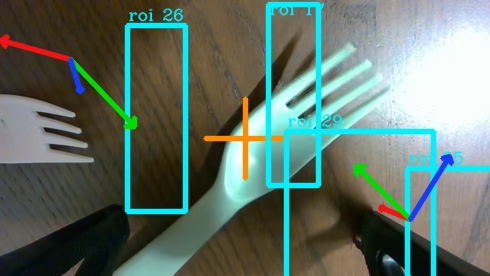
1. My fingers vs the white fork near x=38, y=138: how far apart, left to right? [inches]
3.0 left
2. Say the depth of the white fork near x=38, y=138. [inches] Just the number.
3.6
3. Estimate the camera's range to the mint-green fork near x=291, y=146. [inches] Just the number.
3.2
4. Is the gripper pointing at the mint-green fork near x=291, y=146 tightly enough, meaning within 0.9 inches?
no
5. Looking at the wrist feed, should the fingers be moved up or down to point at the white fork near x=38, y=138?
up
